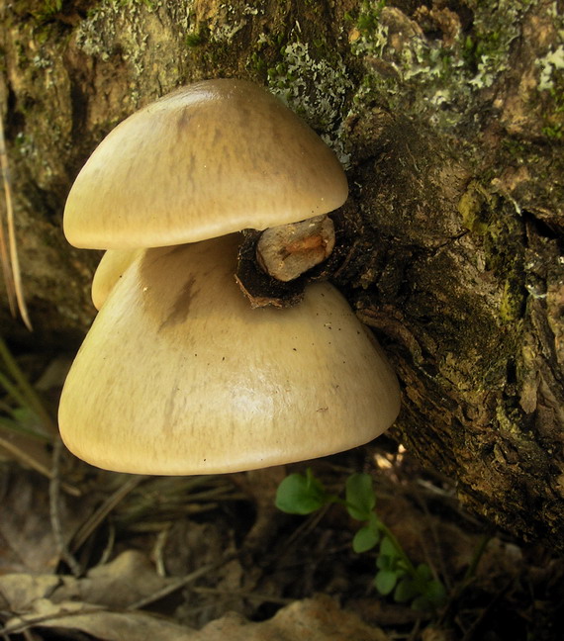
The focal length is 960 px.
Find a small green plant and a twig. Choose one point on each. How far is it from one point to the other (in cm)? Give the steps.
Small green plant: pixel (366, 537), depth ~ 23.1 cm
Twig: pixel (56, 510), depth ~ 30.3 cm
Gap across the image ~ 9.1 cm
Depth gap = 30.3 - 23.1 = 7.2 cm
Total distance = sqrt(gap across the image**2 + depth gap**2) = sqrt(9.1**2 + 7.2**2) = 11.6 cm
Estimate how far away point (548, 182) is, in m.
0.170
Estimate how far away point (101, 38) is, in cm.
22.5
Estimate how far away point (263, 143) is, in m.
0.173
